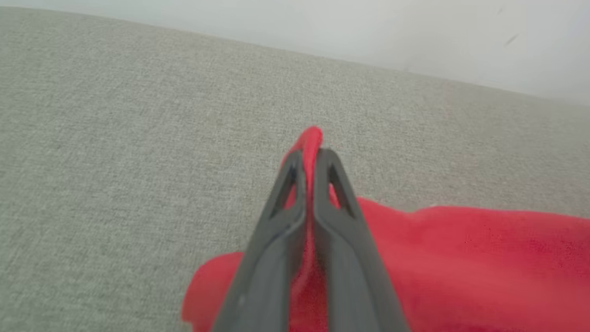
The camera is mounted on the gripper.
I want to know how far the point at column 425, row 132 is from the camera. Answer in cm. No need to be exact.
Answer: about 26 cm
Taking 30 cm as the threshold, is the point at column 99, row 200 beyond it from the camera?
Answer: no
Roughly how much farther back than the point at column 132, row 219 is the point at column 207, row 64 (cm)? No need to be exact.
Answer: about 12 cm
